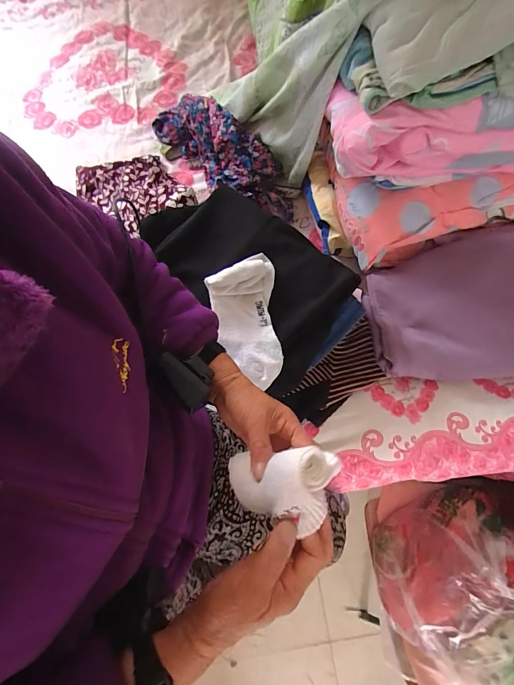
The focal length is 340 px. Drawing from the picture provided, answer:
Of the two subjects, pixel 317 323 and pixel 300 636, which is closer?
pixel 317 323

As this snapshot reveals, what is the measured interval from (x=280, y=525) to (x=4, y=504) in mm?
200

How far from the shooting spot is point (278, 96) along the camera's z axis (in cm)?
59.9

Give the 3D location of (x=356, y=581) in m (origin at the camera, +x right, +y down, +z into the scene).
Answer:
(0.316, 0.763, 1.080)

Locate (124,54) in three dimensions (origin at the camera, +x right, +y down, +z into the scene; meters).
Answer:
(-0.364, -0.790, 0.930)

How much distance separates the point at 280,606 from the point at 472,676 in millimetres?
674

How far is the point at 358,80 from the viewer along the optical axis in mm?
458

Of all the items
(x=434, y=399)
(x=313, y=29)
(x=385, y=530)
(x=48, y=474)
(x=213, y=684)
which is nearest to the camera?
(x=48, y=474)

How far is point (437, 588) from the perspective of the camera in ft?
2.10

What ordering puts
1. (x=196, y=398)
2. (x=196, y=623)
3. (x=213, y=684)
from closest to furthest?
(x=196, y=623), (x=196, y=398), (x=213, y=684)

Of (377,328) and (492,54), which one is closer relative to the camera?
(492,54)

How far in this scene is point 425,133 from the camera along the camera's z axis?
46.3 centimetres

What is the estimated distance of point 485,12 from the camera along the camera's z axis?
1.287ft

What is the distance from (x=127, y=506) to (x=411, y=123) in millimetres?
554

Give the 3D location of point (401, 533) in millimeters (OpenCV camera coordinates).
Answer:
(305, 404, 717)

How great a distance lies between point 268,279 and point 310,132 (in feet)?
0.94

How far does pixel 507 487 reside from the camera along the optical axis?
721 mm

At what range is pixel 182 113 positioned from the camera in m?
0.73

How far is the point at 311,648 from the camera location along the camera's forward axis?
1.04 meters

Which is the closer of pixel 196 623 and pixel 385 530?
pixel 196 623

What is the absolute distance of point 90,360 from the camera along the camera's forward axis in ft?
0.83

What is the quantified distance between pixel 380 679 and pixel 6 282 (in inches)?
54.54

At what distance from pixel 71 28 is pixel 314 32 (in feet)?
3.03
